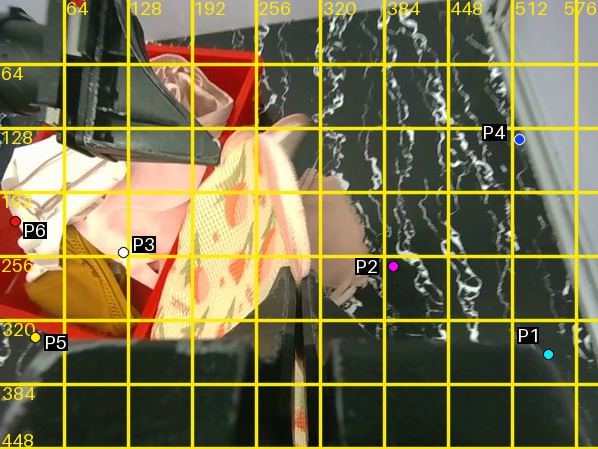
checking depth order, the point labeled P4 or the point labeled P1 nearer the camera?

point labeled P1

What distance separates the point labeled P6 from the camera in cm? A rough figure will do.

50

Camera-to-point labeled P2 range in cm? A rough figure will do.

45

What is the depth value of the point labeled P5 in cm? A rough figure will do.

48

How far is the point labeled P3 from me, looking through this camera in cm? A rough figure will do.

44

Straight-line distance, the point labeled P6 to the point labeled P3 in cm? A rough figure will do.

20

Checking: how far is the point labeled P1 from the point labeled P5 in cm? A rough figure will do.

62

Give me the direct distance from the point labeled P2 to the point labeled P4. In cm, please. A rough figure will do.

26

